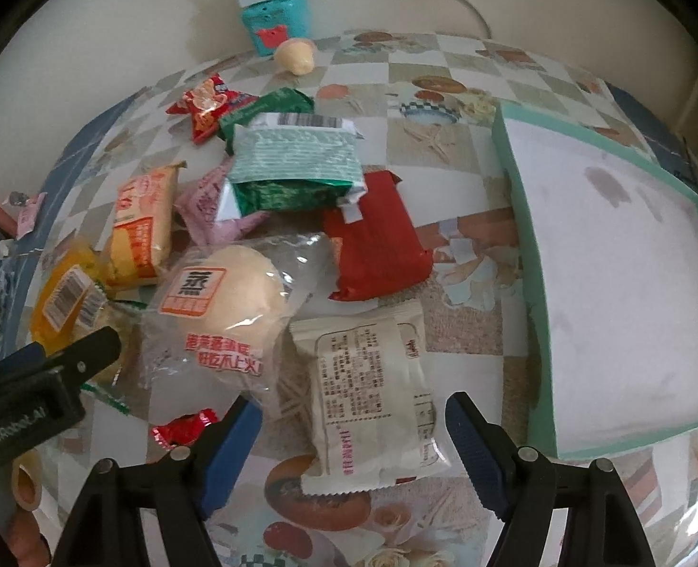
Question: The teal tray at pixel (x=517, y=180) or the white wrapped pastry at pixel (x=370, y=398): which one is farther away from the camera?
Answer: the teal tray

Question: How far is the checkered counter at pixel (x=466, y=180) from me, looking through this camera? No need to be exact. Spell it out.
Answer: eighteen centimetres

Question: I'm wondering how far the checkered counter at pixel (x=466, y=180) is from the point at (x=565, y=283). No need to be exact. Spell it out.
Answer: nine centimetres

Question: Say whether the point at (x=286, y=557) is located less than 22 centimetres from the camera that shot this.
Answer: yes

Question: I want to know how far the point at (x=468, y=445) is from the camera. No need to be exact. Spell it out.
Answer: eight centimetres

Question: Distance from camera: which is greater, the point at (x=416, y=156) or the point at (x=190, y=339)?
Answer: the point at (x=416, y=156)

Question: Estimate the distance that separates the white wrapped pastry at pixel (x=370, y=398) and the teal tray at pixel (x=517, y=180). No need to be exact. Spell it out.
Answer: fourteen centimetres

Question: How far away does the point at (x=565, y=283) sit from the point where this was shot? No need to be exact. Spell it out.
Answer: fourteen centimetres

